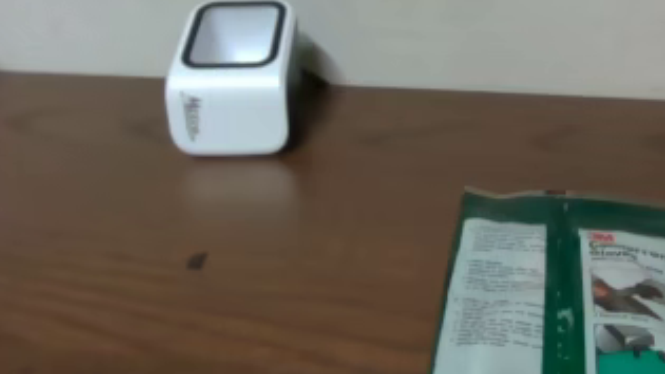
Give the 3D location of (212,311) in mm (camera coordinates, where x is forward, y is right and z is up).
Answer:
(387, -63, -68)

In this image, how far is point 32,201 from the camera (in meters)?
0.510

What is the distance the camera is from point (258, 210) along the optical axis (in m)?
0.472

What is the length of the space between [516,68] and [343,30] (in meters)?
0.159

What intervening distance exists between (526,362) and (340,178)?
22.8 cm

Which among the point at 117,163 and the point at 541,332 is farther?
the point at 117,163

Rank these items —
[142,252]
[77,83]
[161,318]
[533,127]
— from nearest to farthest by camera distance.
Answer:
[161,318] → [142,252] → [533,127] → [77,83]

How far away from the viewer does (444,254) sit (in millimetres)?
409

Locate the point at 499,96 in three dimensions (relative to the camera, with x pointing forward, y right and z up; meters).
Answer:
(0.604, 0.152, 0.082)

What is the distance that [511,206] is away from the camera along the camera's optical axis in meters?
0.436

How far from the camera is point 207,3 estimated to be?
0.583 meters

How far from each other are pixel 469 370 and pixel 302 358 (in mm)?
88

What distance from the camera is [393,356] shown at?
34.2 centimetres

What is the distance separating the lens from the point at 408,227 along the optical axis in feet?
1.442

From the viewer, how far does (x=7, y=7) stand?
707 mm

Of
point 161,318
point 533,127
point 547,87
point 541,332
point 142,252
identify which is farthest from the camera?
point 547,87

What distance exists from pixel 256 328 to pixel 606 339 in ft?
0.588

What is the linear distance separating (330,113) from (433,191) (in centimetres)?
16.0

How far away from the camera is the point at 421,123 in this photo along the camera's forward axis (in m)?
0.569

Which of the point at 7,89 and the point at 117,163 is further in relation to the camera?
the point at 7,89

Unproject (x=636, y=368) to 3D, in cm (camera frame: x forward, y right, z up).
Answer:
(29.3, 13.8, -8.3)

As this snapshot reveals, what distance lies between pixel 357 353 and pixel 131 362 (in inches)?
4.41

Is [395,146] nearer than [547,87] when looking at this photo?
Yes
